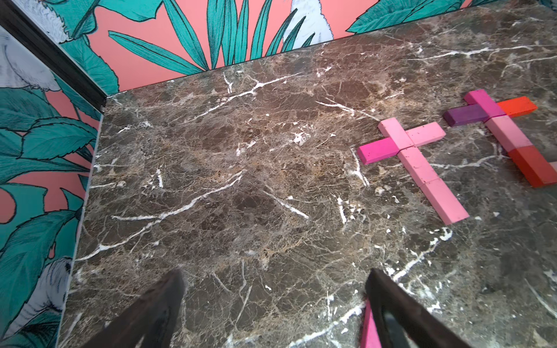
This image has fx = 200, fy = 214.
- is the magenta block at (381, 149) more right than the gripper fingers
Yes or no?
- yes
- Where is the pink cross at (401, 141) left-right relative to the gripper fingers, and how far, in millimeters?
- right: 220 mm
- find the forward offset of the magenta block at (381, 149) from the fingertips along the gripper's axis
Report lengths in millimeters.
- 249 mm
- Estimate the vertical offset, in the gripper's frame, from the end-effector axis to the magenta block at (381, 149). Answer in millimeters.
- down: 34 mm
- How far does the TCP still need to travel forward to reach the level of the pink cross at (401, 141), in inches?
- 10.1 in
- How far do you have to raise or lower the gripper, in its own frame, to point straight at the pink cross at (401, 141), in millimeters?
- down: 25 mm
